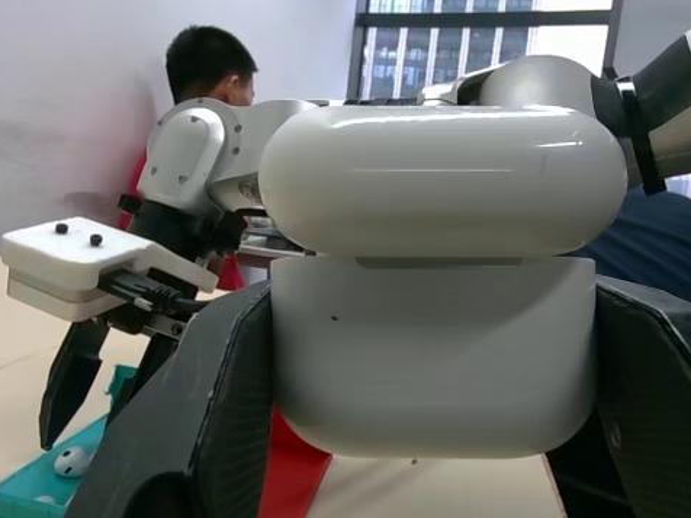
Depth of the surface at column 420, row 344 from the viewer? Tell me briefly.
I'd say 8.4 cm.
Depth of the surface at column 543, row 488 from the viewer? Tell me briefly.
I'd say 36.1 cm.
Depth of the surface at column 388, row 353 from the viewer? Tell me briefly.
I'd say 8.5 cm.
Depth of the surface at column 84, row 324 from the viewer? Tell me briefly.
I'd say 30.5 cm.
